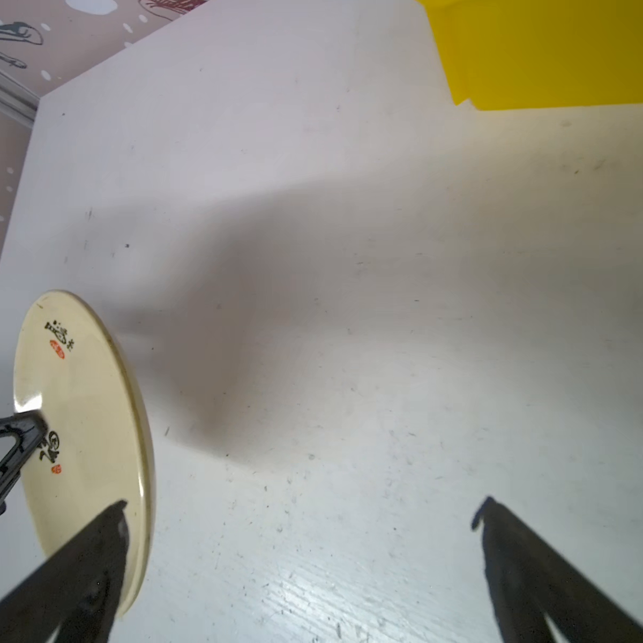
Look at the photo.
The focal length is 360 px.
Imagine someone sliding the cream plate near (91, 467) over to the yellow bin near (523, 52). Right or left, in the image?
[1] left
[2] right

[2] right

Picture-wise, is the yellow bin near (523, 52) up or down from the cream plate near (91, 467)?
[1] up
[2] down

[1] up

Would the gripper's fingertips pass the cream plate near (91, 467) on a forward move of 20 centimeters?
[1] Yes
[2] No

[1] Yes

